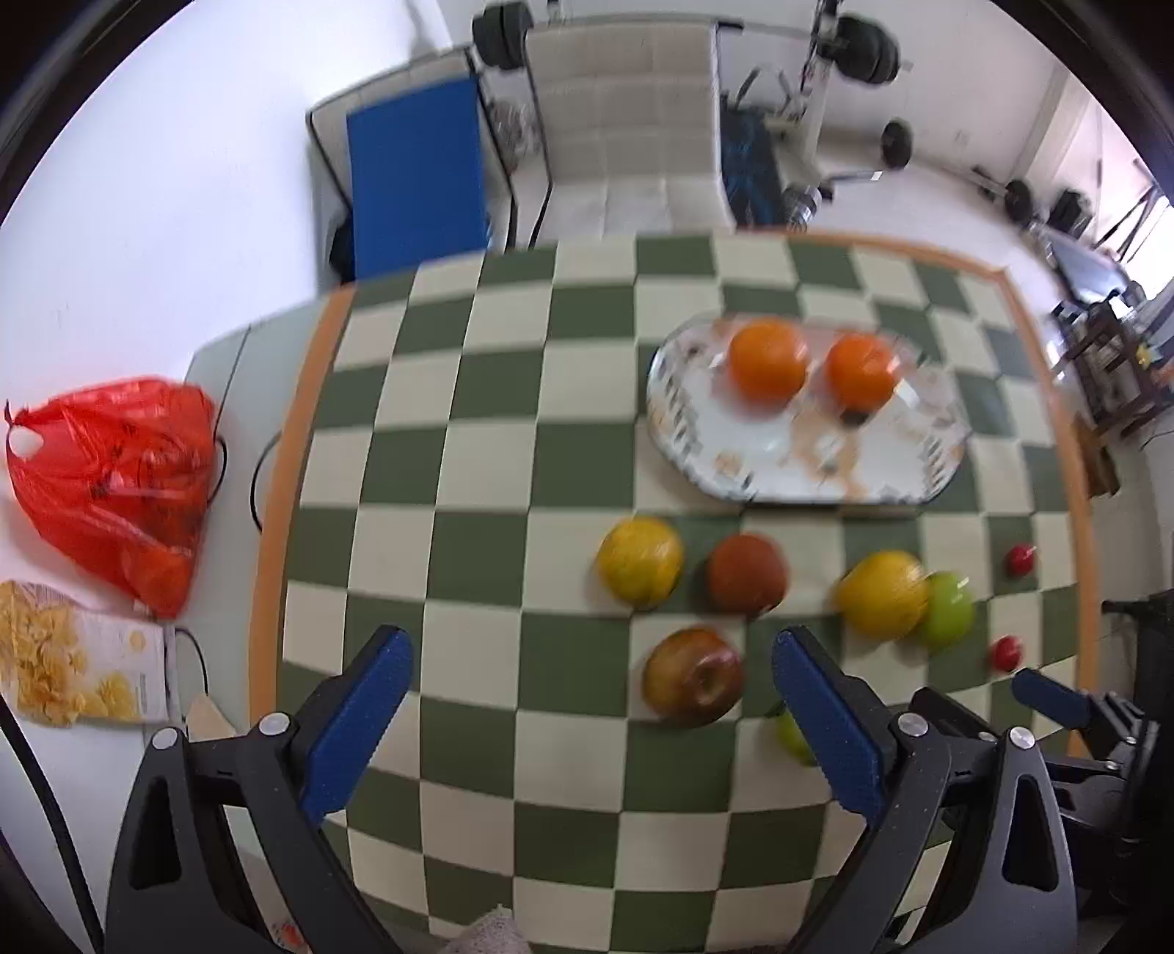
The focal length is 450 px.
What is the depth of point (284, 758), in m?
0.057
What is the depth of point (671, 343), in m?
0.339
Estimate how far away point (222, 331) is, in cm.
55.6
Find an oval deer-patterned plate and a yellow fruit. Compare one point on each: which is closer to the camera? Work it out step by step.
Oval deer-patterned plate: pixel (800, 452), depth: about 32.0 cm
Yellow fruit: pixel (642, 555), depth: about 27.1 cm
Comparison: 27.1 < 32.0
Answer: yellow fruit
